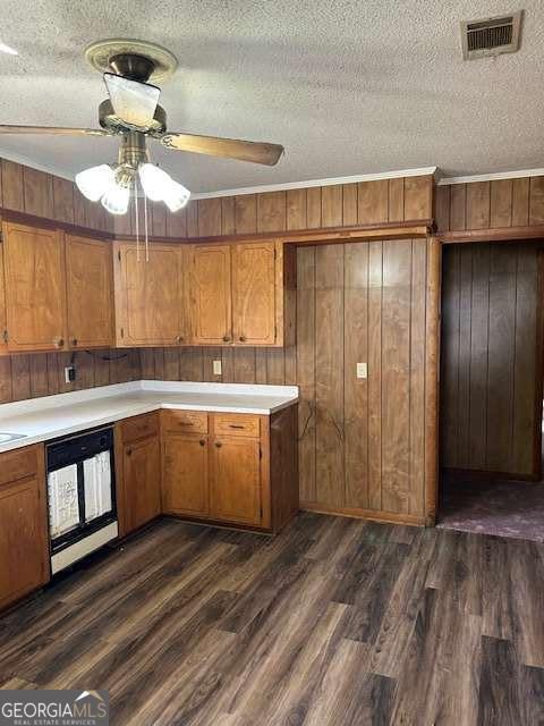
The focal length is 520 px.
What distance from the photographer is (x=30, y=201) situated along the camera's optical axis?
10.6 feet

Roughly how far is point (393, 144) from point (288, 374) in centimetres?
189

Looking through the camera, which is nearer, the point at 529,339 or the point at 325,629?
the point at 325,629

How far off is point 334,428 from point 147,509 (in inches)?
60.0

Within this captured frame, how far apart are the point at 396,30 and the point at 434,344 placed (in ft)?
7.56

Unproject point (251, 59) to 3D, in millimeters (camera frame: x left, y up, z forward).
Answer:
(79, 1138, 1955)

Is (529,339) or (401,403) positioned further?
(529,339)

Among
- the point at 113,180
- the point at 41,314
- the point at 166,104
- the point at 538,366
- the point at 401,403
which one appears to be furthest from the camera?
the point at 538,366

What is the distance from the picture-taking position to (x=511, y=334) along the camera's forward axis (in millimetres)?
4828

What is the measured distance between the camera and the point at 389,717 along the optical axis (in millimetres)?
2020

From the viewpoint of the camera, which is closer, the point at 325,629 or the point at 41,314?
the point at 325,629

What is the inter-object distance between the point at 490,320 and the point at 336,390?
1.88 m

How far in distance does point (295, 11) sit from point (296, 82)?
0.48m

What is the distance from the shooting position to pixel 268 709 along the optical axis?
6.79ft

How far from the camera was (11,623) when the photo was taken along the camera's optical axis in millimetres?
2643

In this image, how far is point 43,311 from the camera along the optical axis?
328cm

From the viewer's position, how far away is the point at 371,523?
3941mm

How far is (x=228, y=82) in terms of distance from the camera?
214cm

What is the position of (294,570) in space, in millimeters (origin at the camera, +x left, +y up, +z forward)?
(-136, -1274, 3209)

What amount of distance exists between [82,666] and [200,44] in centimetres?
258

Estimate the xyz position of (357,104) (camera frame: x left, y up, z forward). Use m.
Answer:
(-0.39, 1.18, 2.39)

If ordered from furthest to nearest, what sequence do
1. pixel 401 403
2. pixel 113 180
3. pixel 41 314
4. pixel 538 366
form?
pixel 538 366 > pixel 401 403 > pixel 41 314 > pixel 113 180

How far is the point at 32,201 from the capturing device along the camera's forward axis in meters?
3.24
